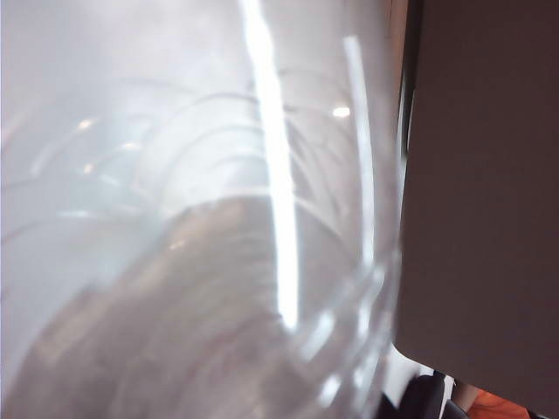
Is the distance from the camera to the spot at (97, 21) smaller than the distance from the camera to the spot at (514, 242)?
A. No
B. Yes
B.
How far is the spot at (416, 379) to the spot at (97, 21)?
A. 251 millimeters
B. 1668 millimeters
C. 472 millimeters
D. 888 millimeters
D.
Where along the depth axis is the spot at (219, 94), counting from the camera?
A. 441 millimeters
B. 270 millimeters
B.
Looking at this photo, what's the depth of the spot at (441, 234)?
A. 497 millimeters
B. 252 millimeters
A.
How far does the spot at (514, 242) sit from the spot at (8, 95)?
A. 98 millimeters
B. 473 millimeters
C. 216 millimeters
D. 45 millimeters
B.
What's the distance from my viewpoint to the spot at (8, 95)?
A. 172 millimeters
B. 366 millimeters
A.
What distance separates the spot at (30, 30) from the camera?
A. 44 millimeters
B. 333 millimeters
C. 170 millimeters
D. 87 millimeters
C.
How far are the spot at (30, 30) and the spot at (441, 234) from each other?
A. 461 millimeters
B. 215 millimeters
A.
